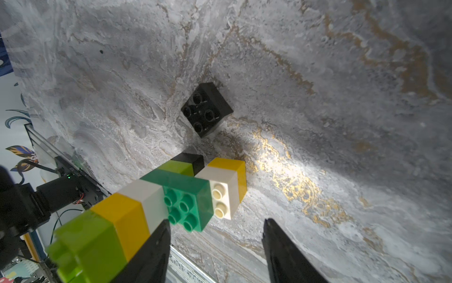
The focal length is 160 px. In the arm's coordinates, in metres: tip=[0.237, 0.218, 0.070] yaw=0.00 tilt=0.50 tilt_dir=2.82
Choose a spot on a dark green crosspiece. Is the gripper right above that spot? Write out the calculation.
Dark green crosspiece: pixel (188, 196)
Going straight down, the gripper lands at: (244, 187)
Offset right in the image ≈ -0.028 m
Offset up in the image ≈ 0.007 m (as if seen from straight overhead; perspective puts the point's pixel below the landing spot)
Image right, in the arm's axes = (cos(yaw), sin(yaw)) = (cos(0.00), sin(0.00)) = (1.000, 0.000)
Image up, in the arm's axes = (-sin(yaw), cos(yaw)) = (0.000, 1.000)
Move = offset right * image right + offset up * image up = -0.028 * (1.000, 0.000) + 0.007 * (0.000, 1.000) = (-0.028, 0.007) m
New position = tip + move = (0.237, 0.218) + (-0.028, 0.007) = (0.209, 0.225) m
Distance to move = sqrt((-0.028)^2 + 0.007^2) = 0.029 m
Lined up (within 0.02 m)? 0.029 >= 0.02, so no
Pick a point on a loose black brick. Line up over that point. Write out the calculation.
Loose black brick: pixel (206, 112)
Going straight down, the gripper lands at: (244, 187)
Offset right in the image ≈ -0.034 m
Offset up in the image ≈ 0.057 m
Image right, in the arm's axes = (cos(yaw), sin(yaw)) = (cos(0.00), sin(0.00)) = (1.000, 0.000)
Image up, in the arm's axes = (-sin(yaw), cos(yaw)) = (0.000, 1.000)
Move = offset right * image right + offset up * image up = -0.034 * (1.000, 0.000) + 0.057 * (0.000, 1.000) = (-0.034, 0.057) m
New position = tip + move = (0.237, 0.218) + (-0.034, 0.057) = (0.203, 0.275) m
Distance to move = sqrt((-0.034)^2 + 0.057^2) = 0.066 m
Lined up to begin with (within 0.02 m)? 0.066 >= 0.02, so no
